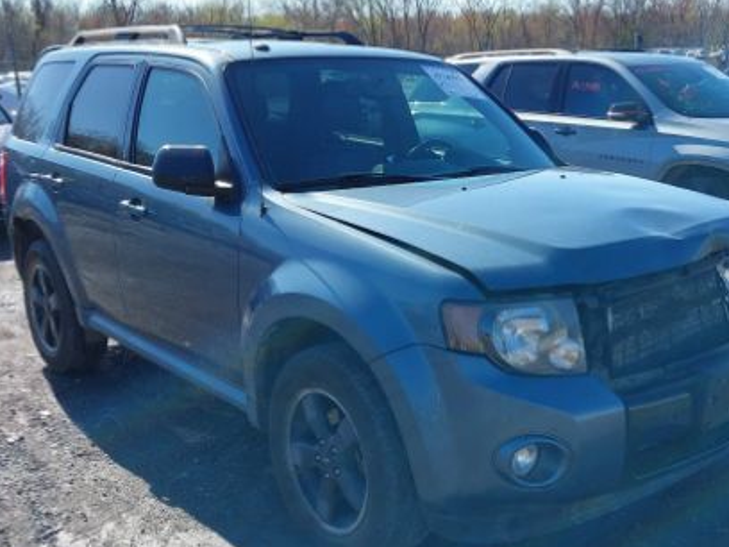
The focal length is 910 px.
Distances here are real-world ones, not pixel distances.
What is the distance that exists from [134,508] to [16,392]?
1912mm

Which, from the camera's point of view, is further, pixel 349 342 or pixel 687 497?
pixel 687 497

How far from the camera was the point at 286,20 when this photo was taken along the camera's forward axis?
3913 centimetres

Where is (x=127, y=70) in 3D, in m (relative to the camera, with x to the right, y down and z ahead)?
(-1.22, -1.05, 4.87)

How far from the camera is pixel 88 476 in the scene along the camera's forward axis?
4.47 m

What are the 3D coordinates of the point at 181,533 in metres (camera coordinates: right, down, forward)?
(-0.77, 1.10, 3.87)

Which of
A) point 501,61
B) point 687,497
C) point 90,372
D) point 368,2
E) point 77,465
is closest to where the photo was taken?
point 687,497

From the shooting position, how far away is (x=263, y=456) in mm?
4522

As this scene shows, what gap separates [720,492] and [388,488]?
5.52 feet

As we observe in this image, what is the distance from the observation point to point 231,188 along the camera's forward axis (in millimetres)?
3841

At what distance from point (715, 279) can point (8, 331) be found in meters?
5.43

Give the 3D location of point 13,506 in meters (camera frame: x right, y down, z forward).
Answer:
(-1.57, 1.05, 4.19)

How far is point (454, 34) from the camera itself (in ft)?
154

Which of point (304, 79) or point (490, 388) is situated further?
point (304, 79)

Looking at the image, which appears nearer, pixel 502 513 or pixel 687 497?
pixel 502 513

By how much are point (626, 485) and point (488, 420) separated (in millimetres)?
550

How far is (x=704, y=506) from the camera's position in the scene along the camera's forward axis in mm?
3740

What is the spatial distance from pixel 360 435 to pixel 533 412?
67cm

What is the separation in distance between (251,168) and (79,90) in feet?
6.44

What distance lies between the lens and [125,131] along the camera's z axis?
4.76 metres

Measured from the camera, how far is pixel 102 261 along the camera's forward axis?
4.95 meters

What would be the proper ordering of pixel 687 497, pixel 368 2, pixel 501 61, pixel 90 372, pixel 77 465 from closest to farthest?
pixel 687 497 < pixel 77 465 < pixel 90 372 < pixel 501 61 < pixel 368 2

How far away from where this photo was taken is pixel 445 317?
114 inches
